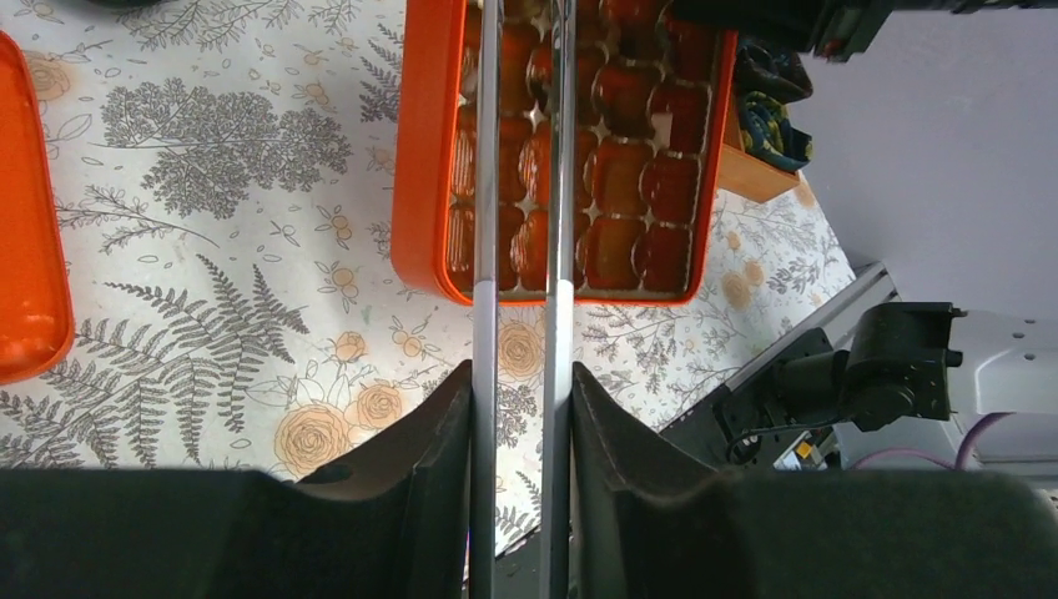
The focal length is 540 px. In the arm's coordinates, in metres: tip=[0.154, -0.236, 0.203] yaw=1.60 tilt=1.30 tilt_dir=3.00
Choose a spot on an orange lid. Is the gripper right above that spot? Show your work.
Orange lid: at (34, 292)
Where the gripper would land: (354, 446)
Error right in the picture ≈ -0.158 m
Error up in the picture ≈ 0.061 m
Picture right, in the arm's axes = (cos(yaw), sin(yaw)) = (cos(1.60), sin(1.60)) = (-0.029, 1.000)
Picture up, in the arm's axes = (-sin(yaw), cos(yaw)) = (-1.000, -0.029)
Move = error right * picture right + error up * picture up = -0.158 * (-0.029, 1.000) + 0.061 * (-1.000, -0.029) = (-0.056, -0.160) m
Goal = tip + move = (0.154, -0.236) + (-0.056, -0.160) = (0.098, -0.396) m
Distance to move = sqrt((-0.056)^2 + (-0.160)^2) = 0.170 m
Lined up (within 0.02 m)? 0.170 >= 0.02, so no
